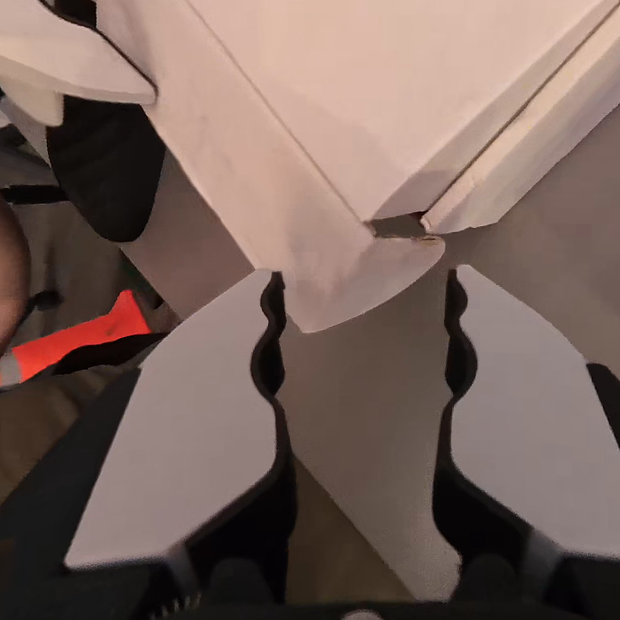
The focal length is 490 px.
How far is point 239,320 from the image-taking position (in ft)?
0.36

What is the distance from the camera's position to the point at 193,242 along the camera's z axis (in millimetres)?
329

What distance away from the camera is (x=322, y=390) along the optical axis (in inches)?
10.68

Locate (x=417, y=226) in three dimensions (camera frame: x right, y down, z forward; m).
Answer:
(0.031, -0.024, 0.138)

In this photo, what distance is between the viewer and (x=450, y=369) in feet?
0.35

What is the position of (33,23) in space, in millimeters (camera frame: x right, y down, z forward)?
(-85, -90, 164)

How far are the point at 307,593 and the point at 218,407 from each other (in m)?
0.29

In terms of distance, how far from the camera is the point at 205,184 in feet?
0.57

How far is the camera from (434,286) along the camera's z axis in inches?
8.16

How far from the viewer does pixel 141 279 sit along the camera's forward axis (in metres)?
1.93

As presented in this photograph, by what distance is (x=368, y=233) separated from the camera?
0.405 ft

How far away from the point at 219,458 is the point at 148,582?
0.02 metres

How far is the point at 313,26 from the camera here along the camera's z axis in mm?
126

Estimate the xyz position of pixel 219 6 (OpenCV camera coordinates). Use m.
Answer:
(-0.025, -0.087, 0.143)
